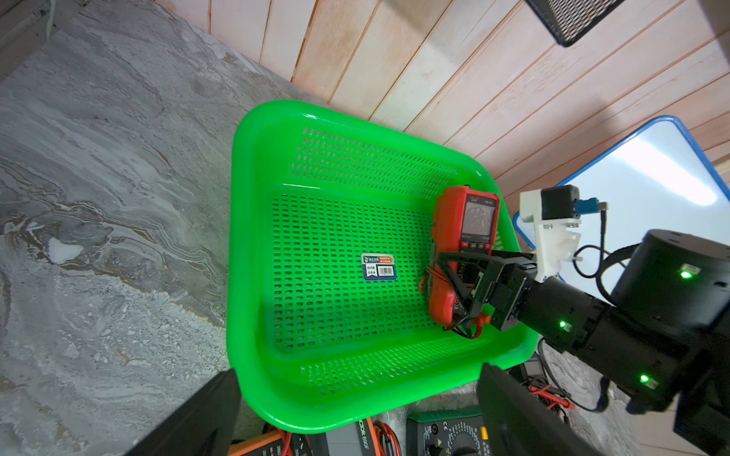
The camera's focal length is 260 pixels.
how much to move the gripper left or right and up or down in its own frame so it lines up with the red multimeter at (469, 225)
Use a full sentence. In the gripper's own frame, pointing the fingers straight at the red multimeter at (469, 225) calls for a shift of 5.4 inches to the right and 1.9 inches down.
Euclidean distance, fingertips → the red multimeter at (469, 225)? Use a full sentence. Measured from the fingertips, the red multimeter at (469, 225) is 10.6 inches away.
